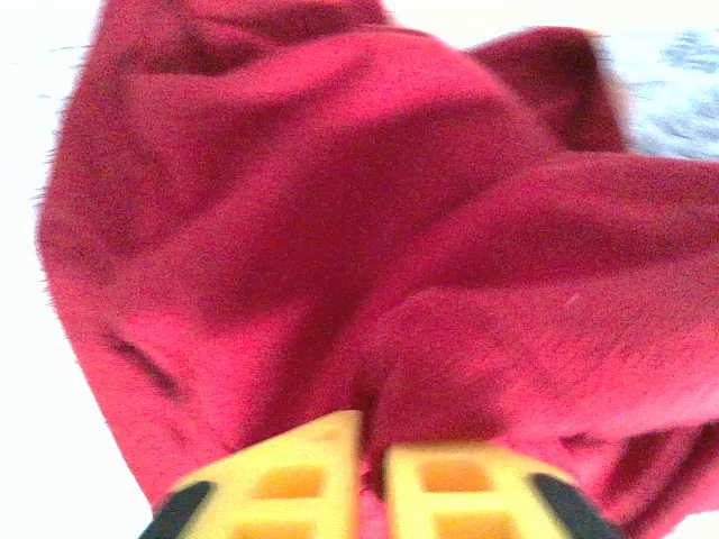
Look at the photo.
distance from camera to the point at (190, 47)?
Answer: around 15.6 cm
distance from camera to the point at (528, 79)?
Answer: around 19.9 cm
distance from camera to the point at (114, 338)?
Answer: around 15.1 cm
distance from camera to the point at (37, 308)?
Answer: around 16.1 cm
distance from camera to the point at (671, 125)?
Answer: around 23.8 cm
